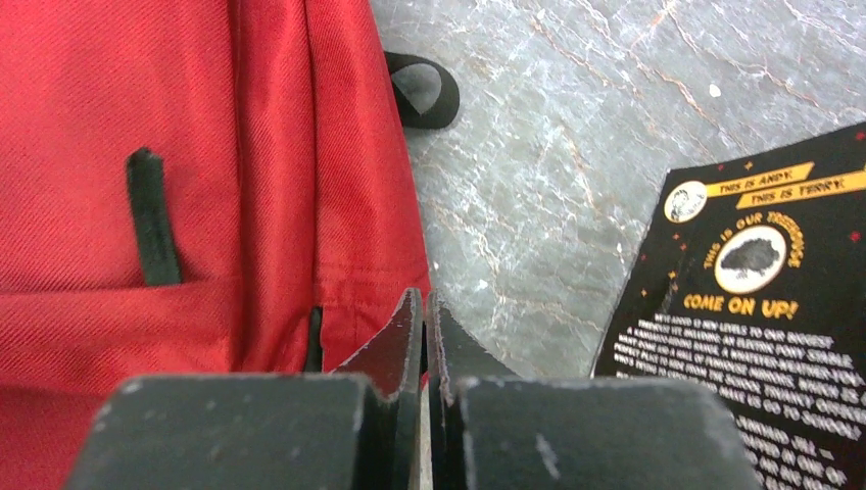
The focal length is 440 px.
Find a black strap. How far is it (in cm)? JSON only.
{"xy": [157, 254], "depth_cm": 14.2}
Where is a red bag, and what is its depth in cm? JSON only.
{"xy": [242, 86], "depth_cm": 16.7}
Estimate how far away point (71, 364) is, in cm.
14.3
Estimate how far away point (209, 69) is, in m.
0.153
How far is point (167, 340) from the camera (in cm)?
14.9
